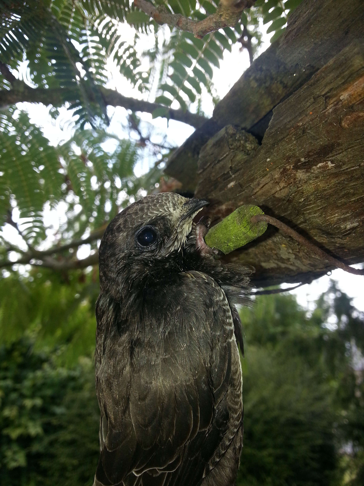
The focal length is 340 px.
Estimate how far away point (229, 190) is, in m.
0.136
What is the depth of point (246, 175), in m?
0.127
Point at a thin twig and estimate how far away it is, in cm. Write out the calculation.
Position in the image: (277, 290)
Edges: (249, 294), (308, 282)
Size in pixels = sqrt((308 - 249)^2 + (294 - 282)^2) = 60 px
Physical size ≈ 2.7 cm
Distance = focal length * physical size / size in pixels = 340 * 2.7 / 60 = 15.3 cm
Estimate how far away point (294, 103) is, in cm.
10.8
